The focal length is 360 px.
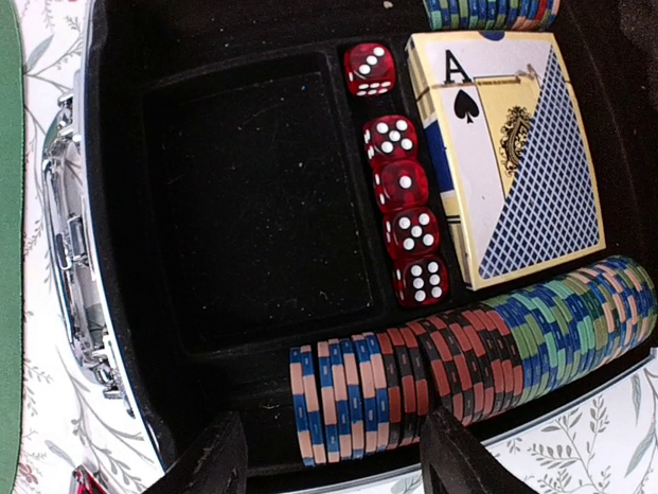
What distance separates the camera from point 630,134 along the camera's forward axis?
0.102 meters

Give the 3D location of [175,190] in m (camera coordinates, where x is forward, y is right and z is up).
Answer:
(0.125, -0.057, 0.021)

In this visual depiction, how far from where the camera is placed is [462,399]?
9.1 centimetres

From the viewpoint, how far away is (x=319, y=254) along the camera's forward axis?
0.419 feet

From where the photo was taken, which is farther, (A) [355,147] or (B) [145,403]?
(A) [355,147]

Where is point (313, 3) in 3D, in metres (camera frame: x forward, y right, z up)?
(0.130, -0.007, 0.103)

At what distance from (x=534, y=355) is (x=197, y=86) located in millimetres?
146

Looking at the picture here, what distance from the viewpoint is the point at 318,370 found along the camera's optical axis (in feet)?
0.327

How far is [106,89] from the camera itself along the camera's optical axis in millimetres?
96

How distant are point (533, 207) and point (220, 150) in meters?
0.114

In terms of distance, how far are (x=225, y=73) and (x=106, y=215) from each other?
0.064 m

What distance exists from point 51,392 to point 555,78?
0.842 ft

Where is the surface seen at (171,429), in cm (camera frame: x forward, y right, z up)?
(9.7, -5.0, -5.8)

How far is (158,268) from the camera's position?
10.9cm

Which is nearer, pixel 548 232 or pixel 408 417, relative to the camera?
pixel 408 417

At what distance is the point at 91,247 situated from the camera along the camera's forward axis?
9.6 centimetres

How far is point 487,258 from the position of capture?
4.40 inches

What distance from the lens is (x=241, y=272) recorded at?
0.414 feet

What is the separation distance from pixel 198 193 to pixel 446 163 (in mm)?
88

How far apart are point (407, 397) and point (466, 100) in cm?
9.5

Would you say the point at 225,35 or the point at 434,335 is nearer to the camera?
the point at 434,335
